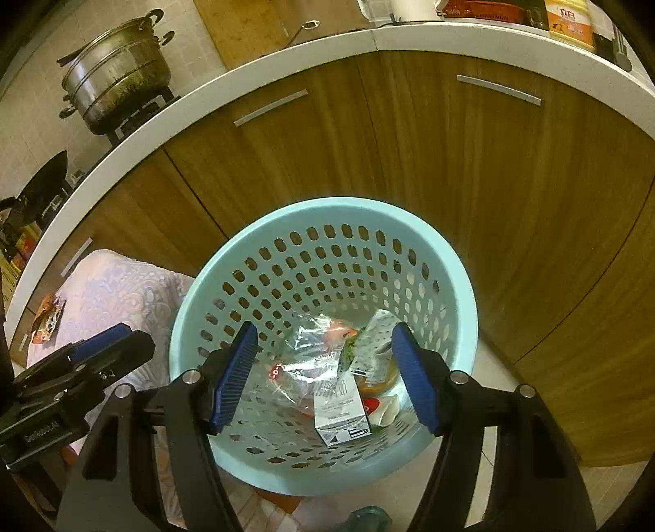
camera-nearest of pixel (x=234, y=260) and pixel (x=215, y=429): pixel (x=215, y=429)
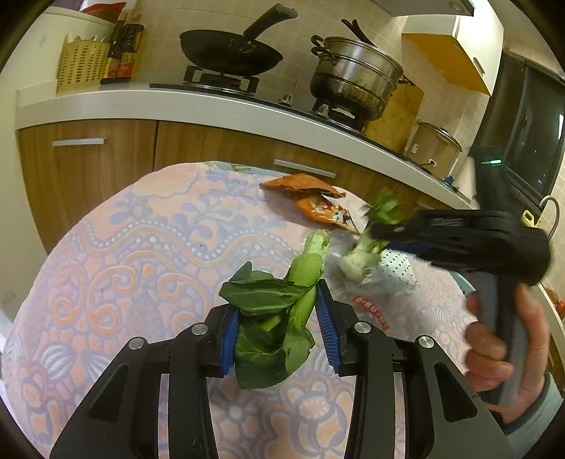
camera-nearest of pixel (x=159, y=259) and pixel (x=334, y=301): pixel (x=334, y=301)
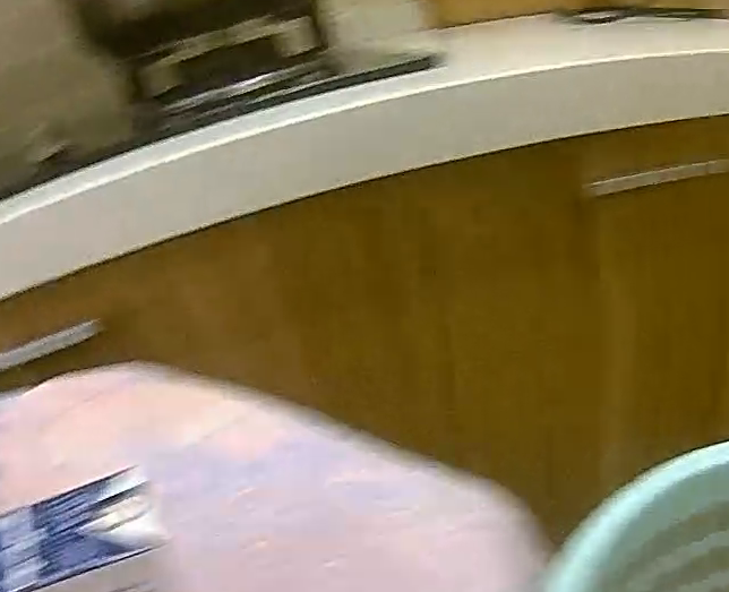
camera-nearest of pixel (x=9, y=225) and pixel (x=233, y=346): pixel (x=9, y=225)
